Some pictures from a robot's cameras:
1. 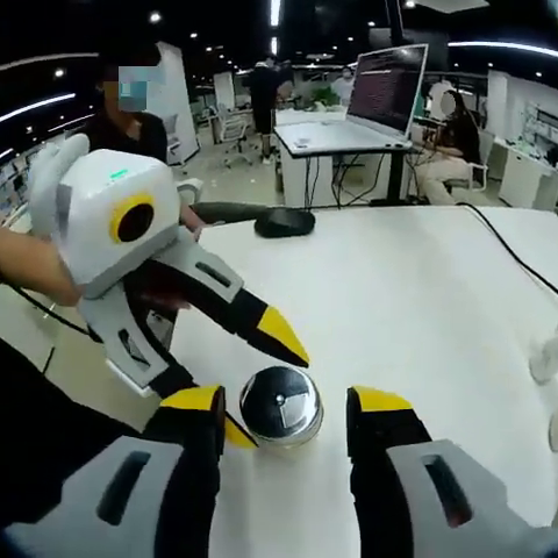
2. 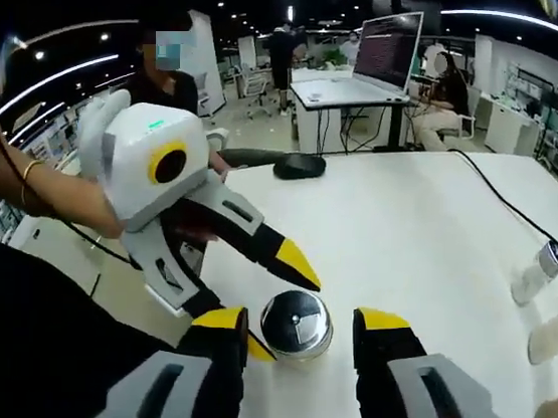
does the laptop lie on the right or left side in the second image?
right

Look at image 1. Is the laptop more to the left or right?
right

